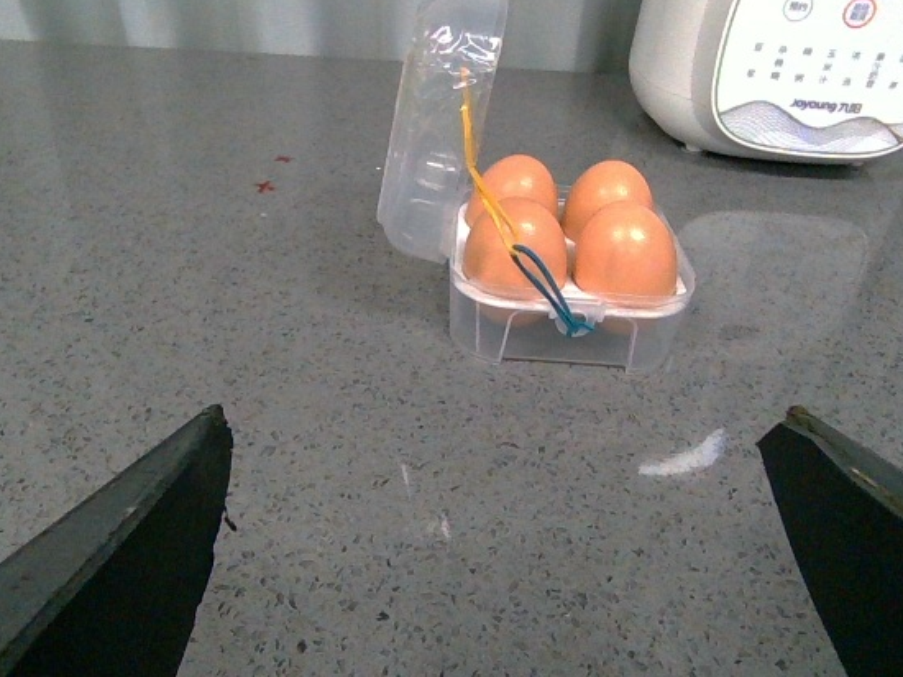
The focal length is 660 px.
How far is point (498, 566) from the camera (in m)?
0.192
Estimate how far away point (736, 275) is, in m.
0.347
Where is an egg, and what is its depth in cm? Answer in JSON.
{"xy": [613, 179], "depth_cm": 29.4}
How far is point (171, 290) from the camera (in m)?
0.306
